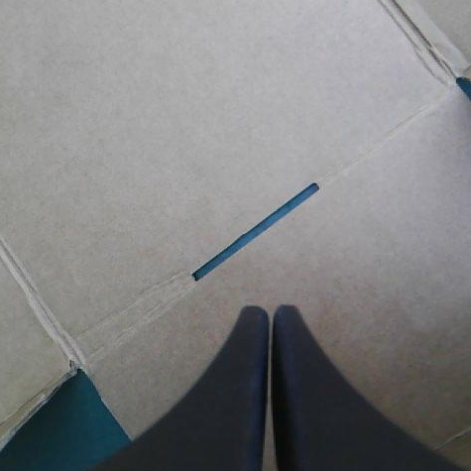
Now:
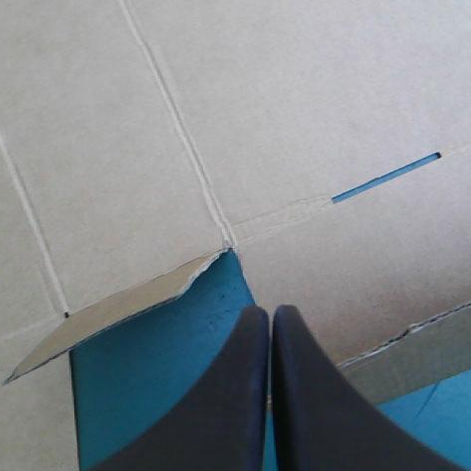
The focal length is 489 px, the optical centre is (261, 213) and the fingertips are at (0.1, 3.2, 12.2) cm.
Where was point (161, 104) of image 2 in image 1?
out of view
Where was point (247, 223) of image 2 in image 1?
[92, 331]
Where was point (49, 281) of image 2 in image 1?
out of view
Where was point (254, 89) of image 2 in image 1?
[62, 148]
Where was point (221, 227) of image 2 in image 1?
[61, 343]
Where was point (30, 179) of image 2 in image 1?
out of view
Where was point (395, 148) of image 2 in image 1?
[258, 189]
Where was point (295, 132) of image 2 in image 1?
[127, 194]
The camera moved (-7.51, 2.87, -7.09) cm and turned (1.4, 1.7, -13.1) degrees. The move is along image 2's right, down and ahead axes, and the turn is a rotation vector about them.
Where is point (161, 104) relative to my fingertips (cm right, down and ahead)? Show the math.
Same point in image 1: out of view, so can't triangulate
Depth by eye ≈ 27.4 cm
Right of the camera = (x − centre x) × depth ÷ focal length = (161 − 261) × 27.4 ÷ 489 = -5.6 cm
Down from the camera = (y − centre y) × depth ÷ focal length = (104 − 213) × 27.4 ÷ 489 = -6.1 cm
From the fingertips = (right, down, depth) − fingertips = (-5.6, -6.1, 27.4) − (0.1, 3.2, 12.2) = (-5.7, -9.3, 15.2) cm
Between the fingers? no
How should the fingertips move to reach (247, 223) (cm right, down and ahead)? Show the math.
Same point in image 1: (92, 331)
Lens distortion: small
Without the rotation = (92, 331) rotated by (-1.4, -1.7, 13.1) degrees = (51, 301)
Parallax in x = 51 − 247 = -196 px
Pixels from centre = 51 − 261 = -210 px
Depth = (focal length × move right − pixels from centre × move ahead) ÷ parallax = (489 × (-7.51) − (-210) × (-7.09)) ÷ (-196) = (-3672.39 − 1488.9) ÷ (-196) = -5161.29 ÷ (-196) = 26.3 cm
Right of the camera = (x − centre x) × depth ÷ focal length = (247 − 261) × 26.3 ÷ 489 = -0.8 cm
Down from the camera = (y − centre y) × depth ÷ focal length = (223 − 213) × 26.3 ÷ 489 = 0.5 cm
From the fingertips = (right, down, depth) − fingertips = (-0.8, 0.5, 26.3) − (0.1, 3.2, 12.2) = (-0.9, -2.7, 14.1) cm
Between the fingers? no
